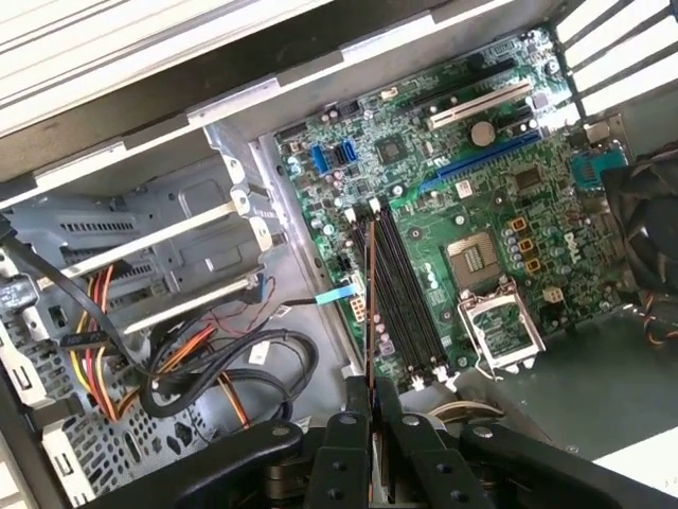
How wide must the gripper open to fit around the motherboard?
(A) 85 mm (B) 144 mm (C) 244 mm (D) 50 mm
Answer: C
